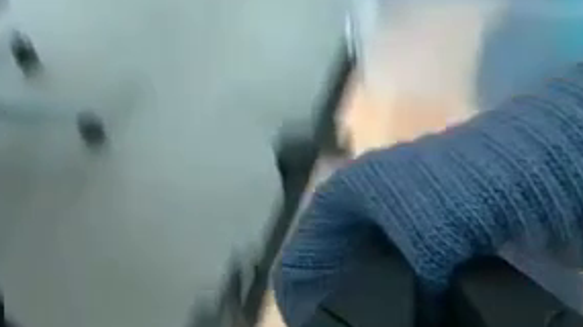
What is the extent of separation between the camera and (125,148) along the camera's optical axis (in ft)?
5.625

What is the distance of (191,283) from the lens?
4.784ft

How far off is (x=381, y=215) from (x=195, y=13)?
1.986m

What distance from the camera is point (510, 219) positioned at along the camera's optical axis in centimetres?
9.3

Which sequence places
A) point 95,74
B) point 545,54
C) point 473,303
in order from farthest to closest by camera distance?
point 95,74
point 545,54
point 473,303

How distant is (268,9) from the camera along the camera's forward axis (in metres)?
1.977

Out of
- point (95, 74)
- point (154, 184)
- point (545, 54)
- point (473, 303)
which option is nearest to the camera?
point (473, 303)

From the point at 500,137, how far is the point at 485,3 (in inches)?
14.48

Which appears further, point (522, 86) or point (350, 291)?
point (522, 86)

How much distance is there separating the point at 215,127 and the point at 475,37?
4.209ft

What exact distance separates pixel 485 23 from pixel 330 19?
4.889ft

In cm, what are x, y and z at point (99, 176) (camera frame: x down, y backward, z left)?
(3.1, -166.5, 46.5)

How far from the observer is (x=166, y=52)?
1917 mm

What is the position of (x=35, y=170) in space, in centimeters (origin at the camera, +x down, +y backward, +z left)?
(1.6, -170.4, 63.1)

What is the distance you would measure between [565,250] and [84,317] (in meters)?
1.455

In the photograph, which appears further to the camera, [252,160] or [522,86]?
[252,160]

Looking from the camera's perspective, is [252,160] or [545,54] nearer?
[545,54]

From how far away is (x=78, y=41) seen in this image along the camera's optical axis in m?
1.989

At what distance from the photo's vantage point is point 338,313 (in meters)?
0.073

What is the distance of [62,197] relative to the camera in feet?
5.396

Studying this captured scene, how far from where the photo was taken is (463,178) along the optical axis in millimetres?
95

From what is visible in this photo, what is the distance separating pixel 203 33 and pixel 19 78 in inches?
20.75

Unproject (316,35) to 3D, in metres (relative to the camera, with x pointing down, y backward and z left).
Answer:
(-0.366, -1.876, -0.074)
